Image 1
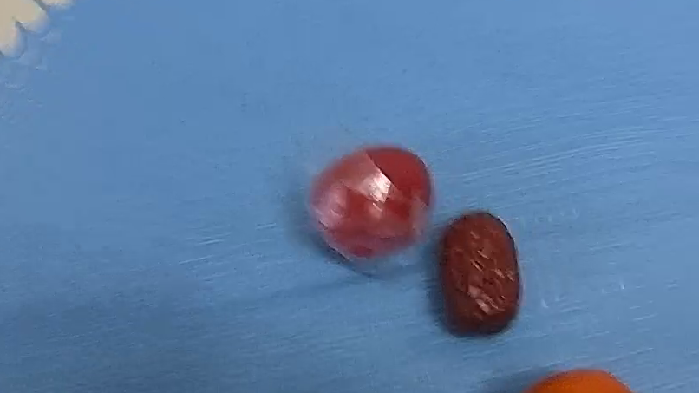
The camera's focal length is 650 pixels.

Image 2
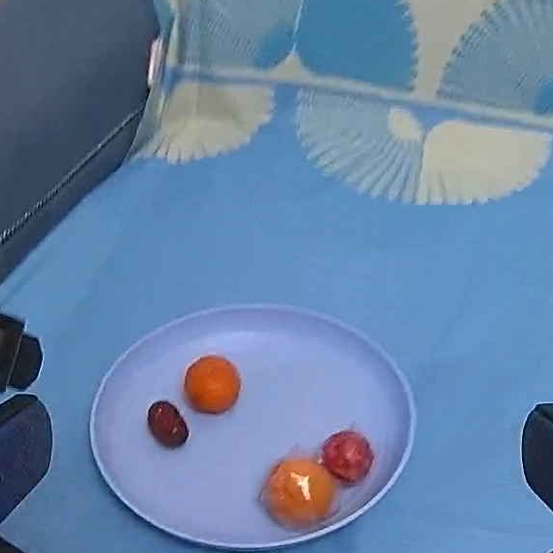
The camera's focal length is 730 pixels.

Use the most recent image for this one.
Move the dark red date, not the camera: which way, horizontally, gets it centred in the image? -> Right.
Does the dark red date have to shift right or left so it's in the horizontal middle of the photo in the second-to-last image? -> Left.
